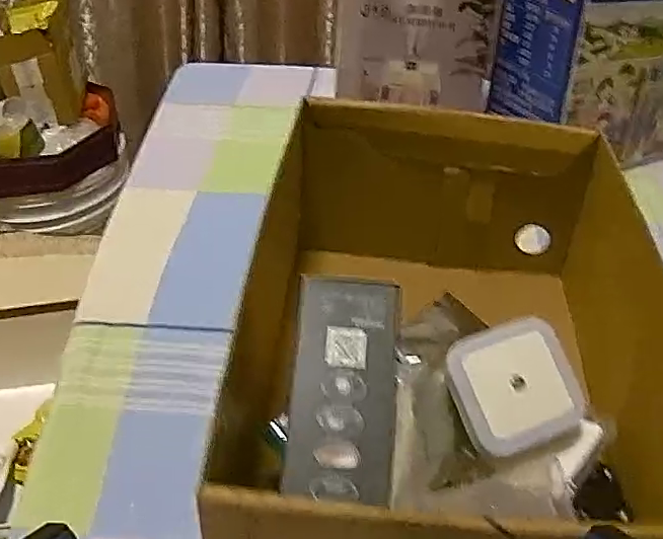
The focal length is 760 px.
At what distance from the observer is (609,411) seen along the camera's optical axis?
0.428 metres

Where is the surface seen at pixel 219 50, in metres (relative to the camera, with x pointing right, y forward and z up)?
(-0.261, 1.716, 0.518)

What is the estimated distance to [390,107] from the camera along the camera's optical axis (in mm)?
507

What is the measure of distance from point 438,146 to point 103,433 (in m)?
0.292

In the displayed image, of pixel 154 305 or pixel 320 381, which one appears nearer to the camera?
pixel 320 381

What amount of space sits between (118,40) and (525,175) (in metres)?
1.439

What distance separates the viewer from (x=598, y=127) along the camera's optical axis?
0.662m

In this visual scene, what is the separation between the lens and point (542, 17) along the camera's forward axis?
603 mm

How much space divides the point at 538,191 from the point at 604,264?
83 mm

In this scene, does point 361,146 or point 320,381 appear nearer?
point 320,381

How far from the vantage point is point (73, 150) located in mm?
1171

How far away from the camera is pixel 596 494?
0.377 meters

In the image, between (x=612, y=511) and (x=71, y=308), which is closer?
(x=612, y=511)

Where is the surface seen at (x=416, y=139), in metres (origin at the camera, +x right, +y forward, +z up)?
(0.058, 0.518, 0.091)

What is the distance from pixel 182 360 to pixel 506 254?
0.832 feet

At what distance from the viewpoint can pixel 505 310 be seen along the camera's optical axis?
0.541 m

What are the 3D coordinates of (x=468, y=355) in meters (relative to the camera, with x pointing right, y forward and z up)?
(0.072, 0.392, -0.044)

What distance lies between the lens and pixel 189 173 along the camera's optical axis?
2.192 ft

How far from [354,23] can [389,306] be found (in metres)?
0.380

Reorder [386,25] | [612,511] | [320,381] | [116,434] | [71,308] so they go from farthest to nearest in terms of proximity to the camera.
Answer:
1. [71,308]
2. [386,25]
3. [116,434]
4. [612,511]
5. [320,381]

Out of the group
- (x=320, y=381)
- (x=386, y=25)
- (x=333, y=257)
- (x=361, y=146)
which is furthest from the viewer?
(x=386, y=25)

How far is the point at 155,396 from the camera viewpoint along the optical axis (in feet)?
1.503

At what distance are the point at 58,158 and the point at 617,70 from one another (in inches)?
34.12
